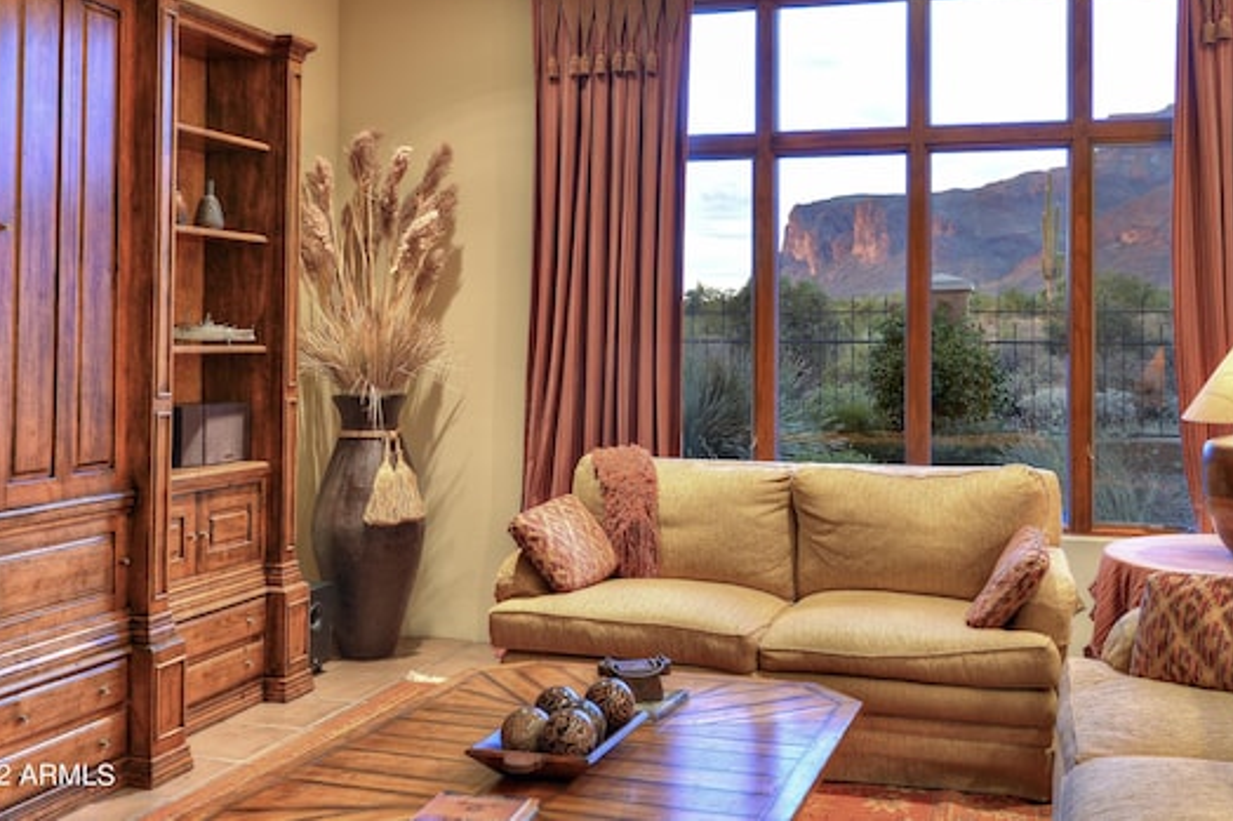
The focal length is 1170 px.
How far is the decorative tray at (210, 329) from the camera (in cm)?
403.1
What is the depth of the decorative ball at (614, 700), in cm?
243.0
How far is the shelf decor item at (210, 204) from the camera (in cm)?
407.4
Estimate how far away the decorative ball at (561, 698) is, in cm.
231.4
